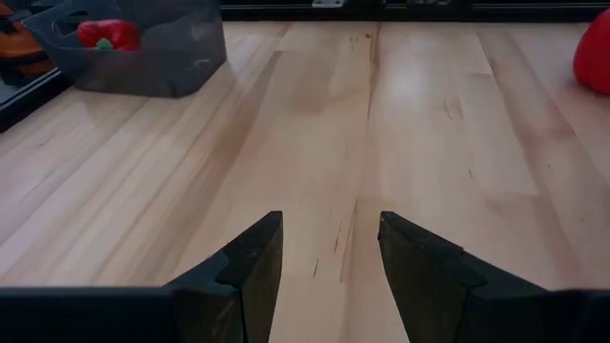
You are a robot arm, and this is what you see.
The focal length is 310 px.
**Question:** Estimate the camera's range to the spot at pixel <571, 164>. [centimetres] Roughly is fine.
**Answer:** It's roughly 25 centimetres from the lens.

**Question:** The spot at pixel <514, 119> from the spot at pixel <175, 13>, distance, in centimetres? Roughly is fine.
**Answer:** roughly 43 centimetres

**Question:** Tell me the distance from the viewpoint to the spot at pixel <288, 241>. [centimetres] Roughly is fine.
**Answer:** Estimated at 21 centimetres.

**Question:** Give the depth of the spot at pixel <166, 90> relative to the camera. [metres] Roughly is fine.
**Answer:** Its depth is about 0.36 metres.

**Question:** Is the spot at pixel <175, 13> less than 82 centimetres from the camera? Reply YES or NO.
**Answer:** YES

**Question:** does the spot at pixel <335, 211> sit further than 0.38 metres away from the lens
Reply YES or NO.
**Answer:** NO

